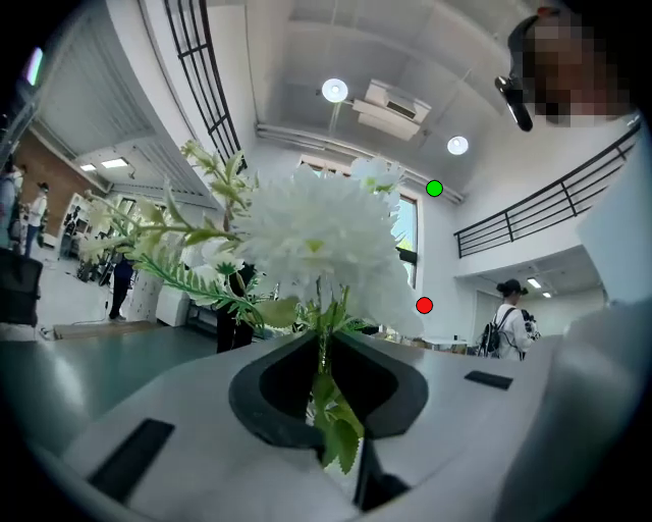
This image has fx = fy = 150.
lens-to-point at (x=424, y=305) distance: 10.7 ft
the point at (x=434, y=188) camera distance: 12.6 ft
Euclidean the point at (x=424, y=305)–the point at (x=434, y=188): 11.2 ft
